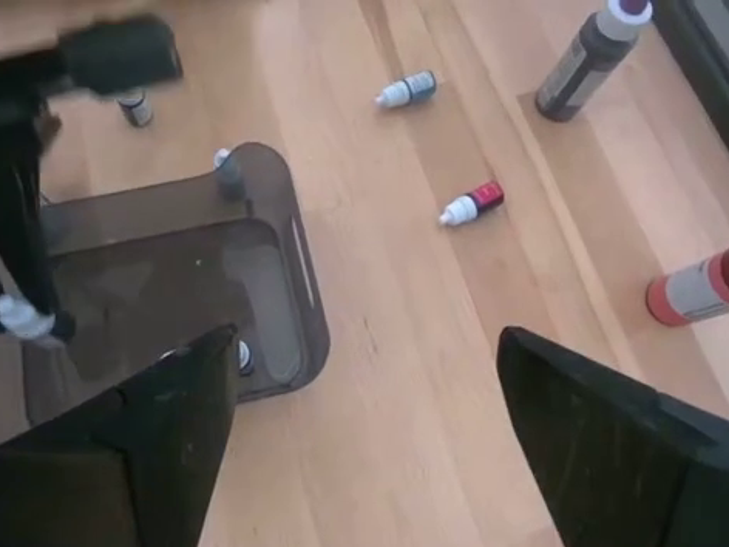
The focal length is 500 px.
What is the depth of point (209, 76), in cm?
38.9
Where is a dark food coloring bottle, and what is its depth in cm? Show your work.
Pixel: (604, 40)
Opposite edges: (574, 38), (610, 70)
Size in pixels = √((610 − 574)² + (70 − 38)²) = 48 px
Physical size ≈ 3.2 cm
Depth = focal length × physical size ÷ size in pixels = 500 × 3.2 ÷ 48 = 33.3 cm
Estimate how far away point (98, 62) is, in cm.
14.8
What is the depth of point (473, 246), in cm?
35.5
